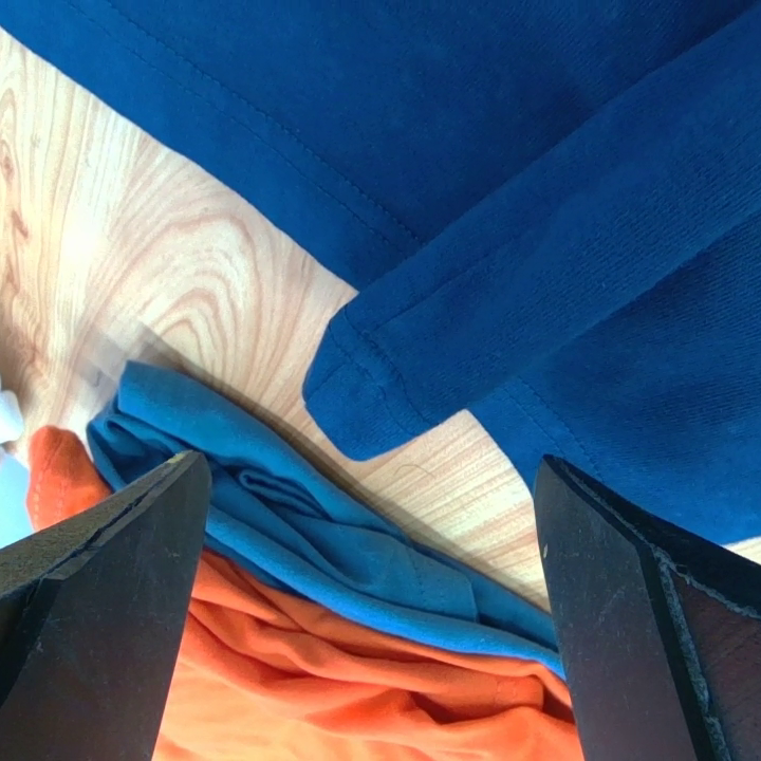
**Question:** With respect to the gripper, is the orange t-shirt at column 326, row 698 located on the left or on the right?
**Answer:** left

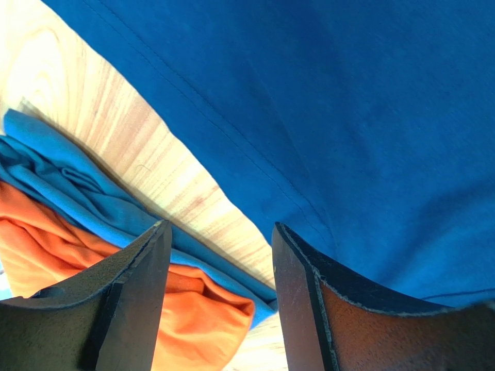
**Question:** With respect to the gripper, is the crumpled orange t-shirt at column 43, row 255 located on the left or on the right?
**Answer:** left

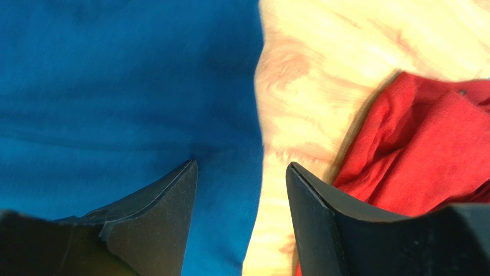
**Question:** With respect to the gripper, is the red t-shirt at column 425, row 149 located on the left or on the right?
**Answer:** right

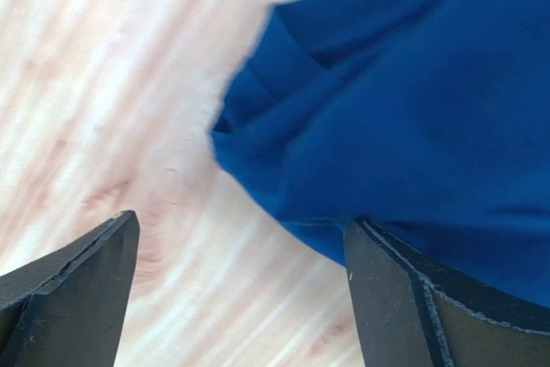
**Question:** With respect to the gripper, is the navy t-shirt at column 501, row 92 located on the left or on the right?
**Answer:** right

